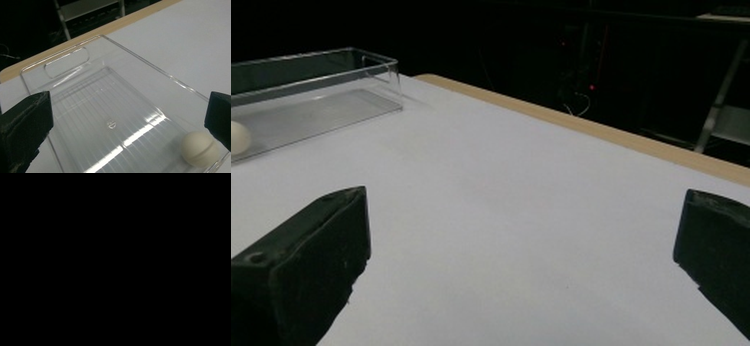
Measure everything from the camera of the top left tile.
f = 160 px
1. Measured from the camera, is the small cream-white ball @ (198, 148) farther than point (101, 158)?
No
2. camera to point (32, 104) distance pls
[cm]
7.0 cm.
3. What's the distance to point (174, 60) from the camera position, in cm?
Looks like 33.4 cm.
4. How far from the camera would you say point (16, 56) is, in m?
1.420 m, roughly.
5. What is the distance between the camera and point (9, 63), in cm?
Estimated at 133.8 cm.
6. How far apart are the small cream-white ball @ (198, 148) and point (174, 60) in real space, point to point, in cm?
It comes to 21.0 cm.
